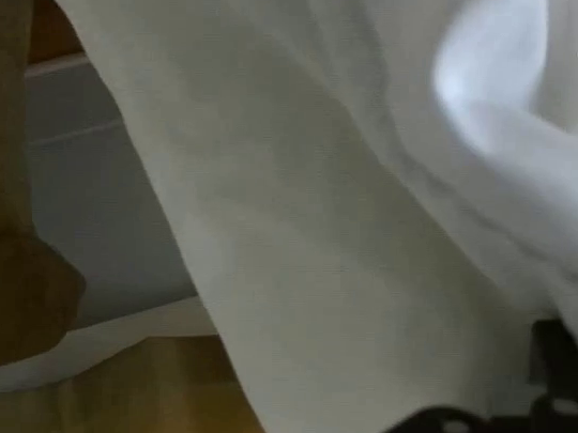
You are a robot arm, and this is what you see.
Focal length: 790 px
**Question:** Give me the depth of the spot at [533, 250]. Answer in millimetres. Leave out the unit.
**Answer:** 147

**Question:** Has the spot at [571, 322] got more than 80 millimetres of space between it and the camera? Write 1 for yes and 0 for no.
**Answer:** 1

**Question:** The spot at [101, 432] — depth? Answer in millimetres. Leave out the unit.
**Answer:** 1147

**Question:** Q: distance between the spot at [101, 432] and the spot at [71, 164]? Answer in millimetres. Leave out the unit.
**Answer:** 576

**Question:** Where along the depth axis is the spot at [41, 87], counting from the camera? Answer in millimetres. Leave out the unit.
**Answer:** 1644

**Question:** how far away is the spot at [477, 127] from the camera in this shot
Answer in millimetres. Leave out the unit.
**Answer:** 143

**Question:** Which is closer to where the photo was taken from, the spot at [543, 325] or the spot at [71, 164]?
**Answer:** spot at [543, 325]

